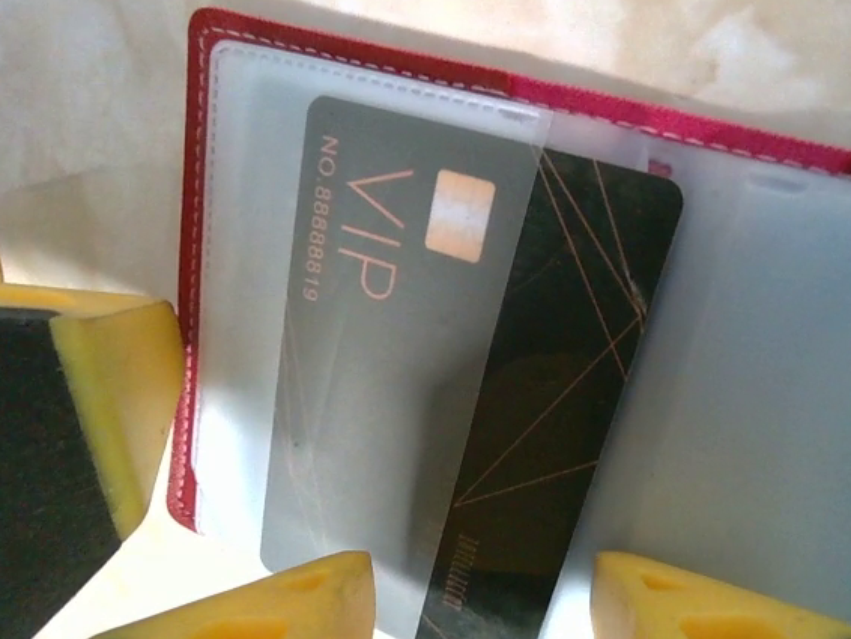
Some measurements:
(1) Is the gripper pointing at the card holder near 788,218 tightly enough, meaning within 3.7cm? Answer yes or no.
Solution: No.
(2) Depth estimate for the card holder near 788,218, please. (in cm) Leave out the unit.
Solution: 7.1
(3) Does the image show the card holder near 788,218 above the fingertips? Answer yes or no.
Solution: Yes.
